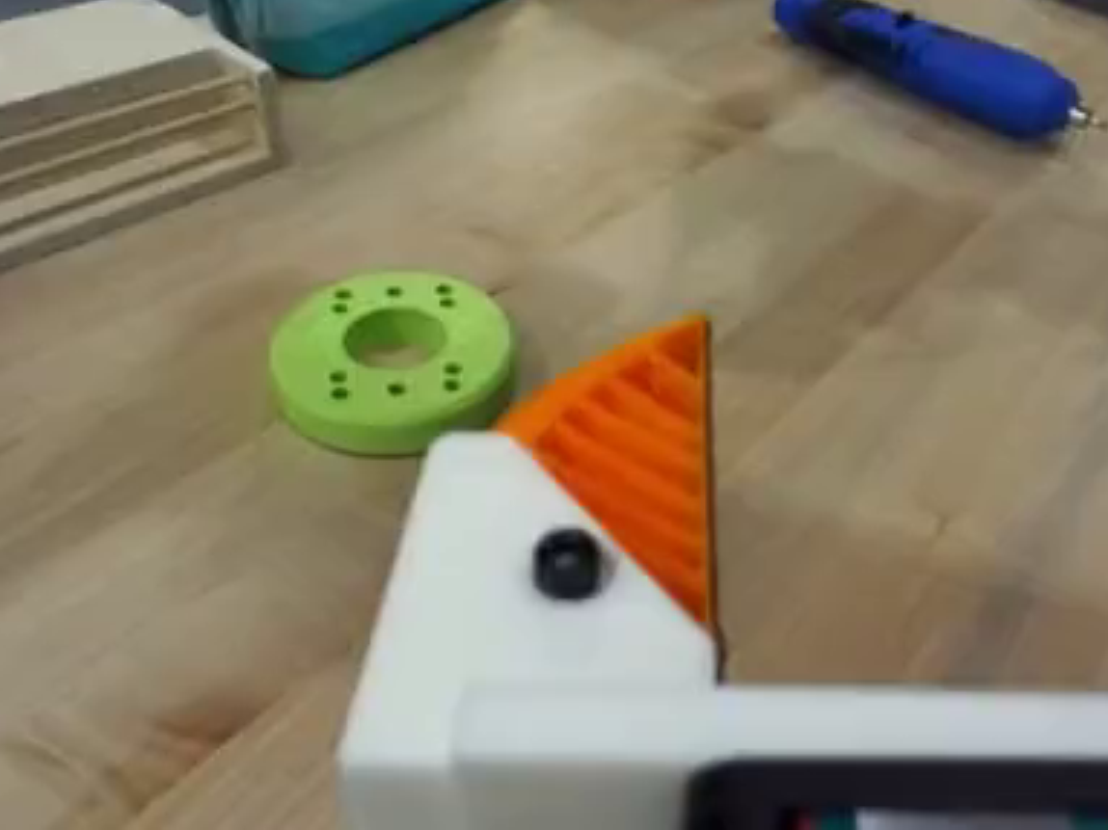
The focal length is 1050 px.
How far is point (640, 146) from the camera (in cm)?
57.2
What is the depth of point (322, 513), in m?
0.352
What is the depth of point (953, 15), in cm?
78.2
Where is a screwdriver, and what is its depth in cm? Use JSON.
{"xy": [927, 62], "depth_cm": 63.4}
